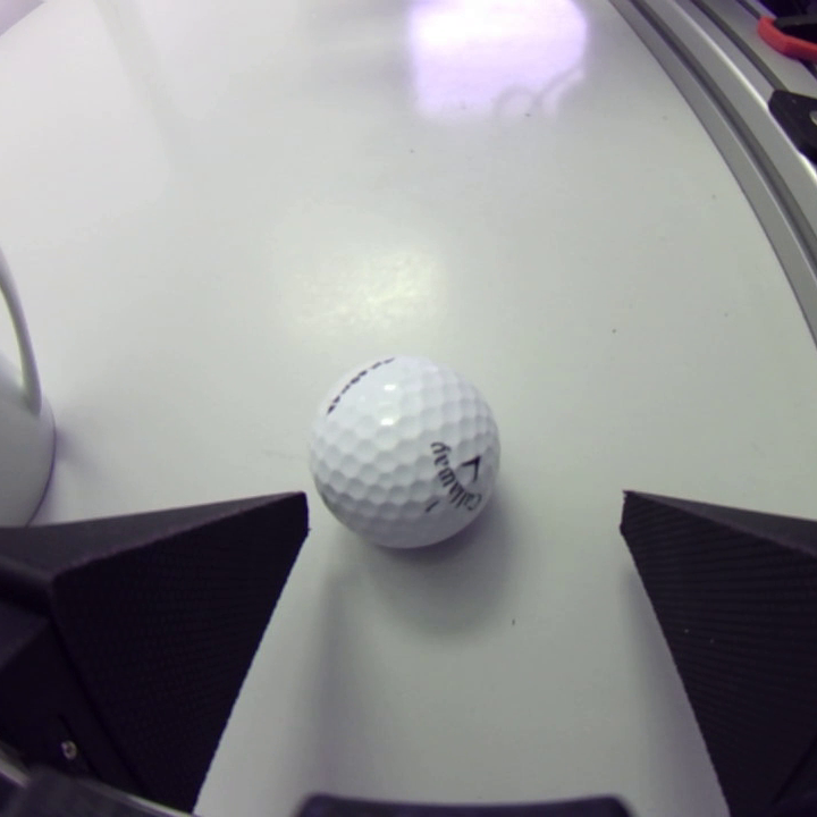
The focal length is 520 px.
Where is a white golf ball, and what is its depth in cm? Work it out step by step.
Position in the image: (405, 429)
Endpoints: (375, 362), (435, 541)
Size in pixels = √((435 − 375)² + (541 − 362)²) = 189 px
Actual size ≈ 3.8 cm
Depth = focal length × actual size / size in pixels = 520 × 3.8 / 189 = 10.5 cm
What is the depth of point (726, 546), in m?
0.07
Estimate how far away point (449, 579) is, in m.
0.12
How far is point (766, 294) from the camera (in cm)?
16.1
